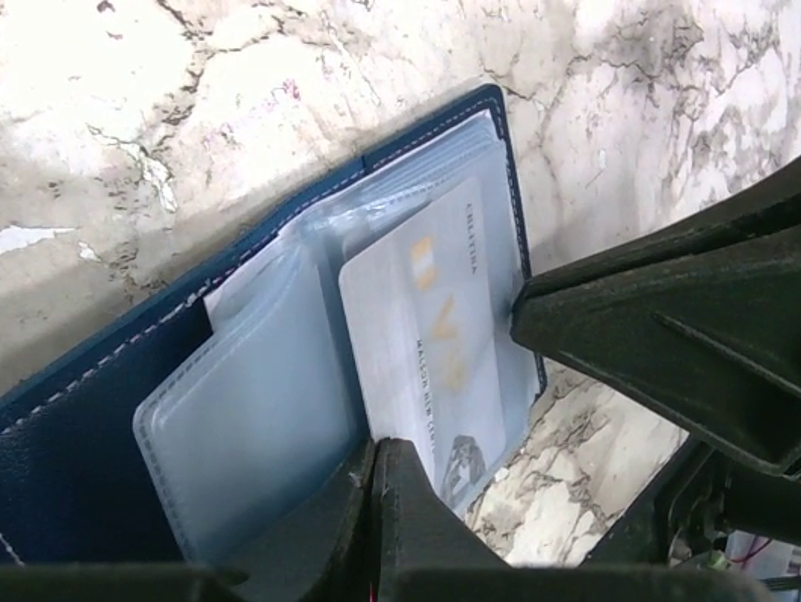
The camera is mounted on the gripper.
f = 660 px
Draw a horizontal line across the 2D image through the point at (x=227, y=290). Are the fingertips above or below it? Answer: Below
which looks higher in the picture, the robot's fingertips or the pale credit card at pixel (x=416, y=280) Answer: The pale credit card at pixel (x=416, y=280)
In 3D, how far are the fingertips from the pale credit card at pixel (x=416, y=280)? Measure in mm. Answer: About 42 mm
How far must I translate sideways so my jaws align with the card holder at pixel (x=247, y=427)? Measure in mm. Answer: 24 mm left
